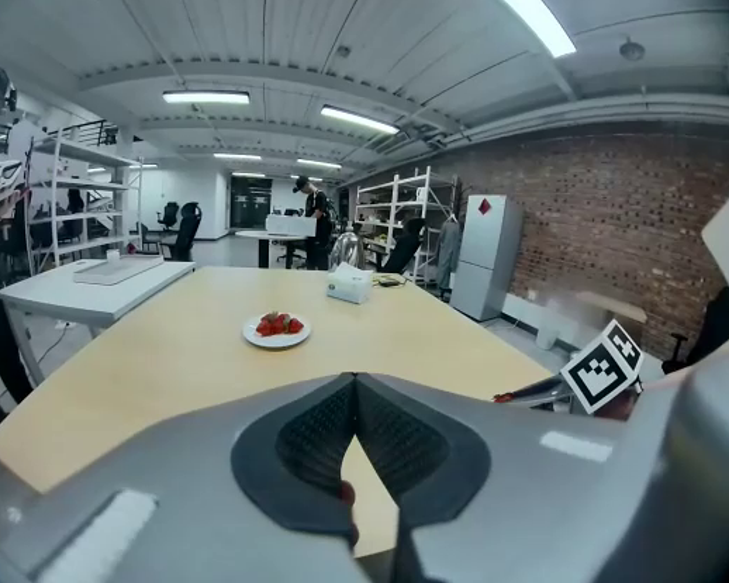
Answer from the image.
Pixel (335, 173) sits four hundred eighty-seven centimetres from the camera.
Looking at pixel (161, 282) and pixel (474, 120), the camera sits closer to pixel (161, 282).
Pixel (173, 162) appears at a camera distance of three hundred sixty-seven centimetres.
The real-world distance between pixel (273, 82) and pixel (342, 179) is approximately three hundred sixteen centimetres.
From the camera, pixel (342, 179) is more distant than pixel (273, 82) by three hundred ten centimetres.
The depth of pixel (387, 175) is four hundred eighty centimetres.
